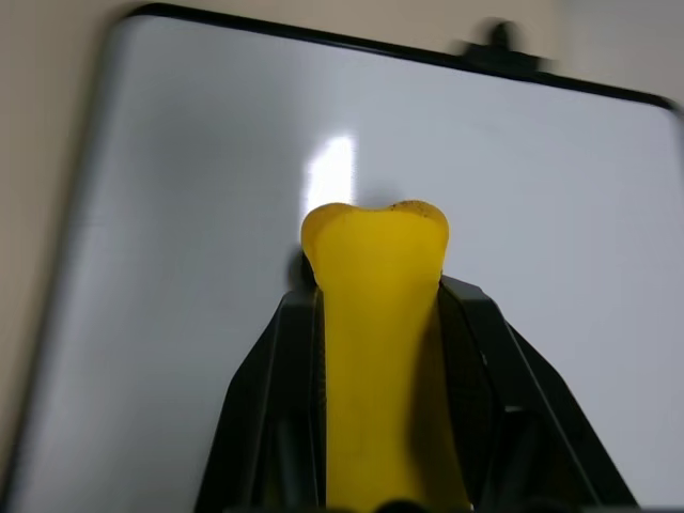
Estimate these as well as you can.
<question>Where along the depth axis is the spot at pixel (264, 355), counting from the camera? Roughly is fine.</question>
<answer>7 centimeters.</answer>
<question>Estimate depth: the spot at pixel (414, 48). Roughly is fine.</question>
<answer>12 centimeters.</answer>
<question>Need depth of the spot at pixel (348, 478) from the camera. Roughly is fine.</question>
<answer>8 centimeters.</answer>
<question>From this vantage point, how far off is the spot at pixel (218, 261)? Roughly is fine.</question>
<answer>10 centimeters.</answer>
